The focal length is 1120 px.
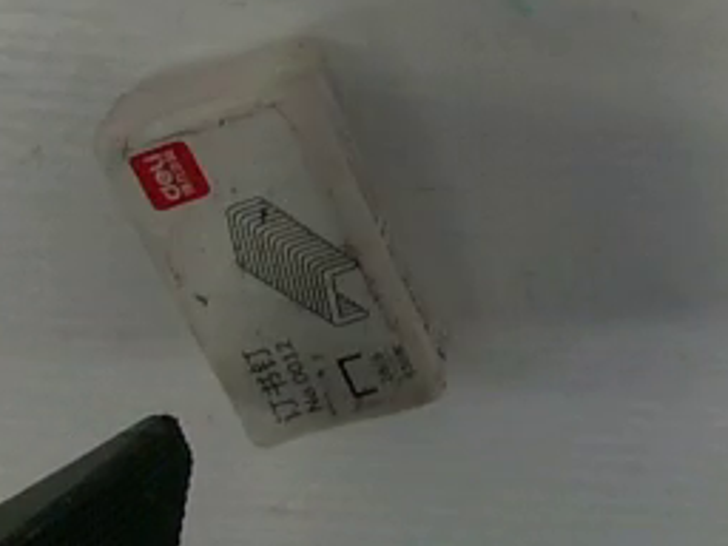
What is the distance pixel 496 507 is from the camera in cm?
19.2

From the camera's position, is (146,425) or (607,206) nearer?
(146,425)

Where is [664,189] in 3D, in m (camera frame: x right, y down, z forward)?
(0.045, -0.013, 0.163)

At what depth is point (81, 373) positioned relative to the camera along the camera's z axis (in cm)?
18.5

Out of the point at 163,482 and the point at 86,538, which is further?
the point at 163,482

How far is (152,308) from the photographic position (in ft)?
0.586

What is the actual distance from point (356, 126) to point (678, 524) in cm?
9.1

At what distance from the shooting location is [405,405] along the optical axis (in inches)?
6.47

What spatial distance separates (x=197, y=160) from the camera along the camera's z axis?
14.9 centimetres

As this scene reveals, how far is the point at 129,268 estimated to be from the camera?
17.5 cm

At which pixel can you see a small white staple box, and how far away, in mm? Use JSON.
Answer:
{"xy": [274, 245], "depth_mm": 154}

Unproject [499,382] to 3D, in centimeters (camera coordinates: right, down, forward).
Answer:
(2.2, 1.8, 18.1)

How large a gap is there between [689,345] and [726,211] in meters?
0.024

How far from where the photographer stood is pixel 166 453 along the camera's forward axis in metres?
0.142

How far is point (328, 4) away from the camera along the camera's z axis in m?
0.155

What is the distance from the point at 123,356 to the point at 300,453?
33 millimetres

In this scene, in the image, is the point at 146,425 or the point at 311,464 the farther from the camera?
the point at 311,464

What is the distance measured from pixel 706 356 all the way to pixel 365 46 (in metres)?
0.073
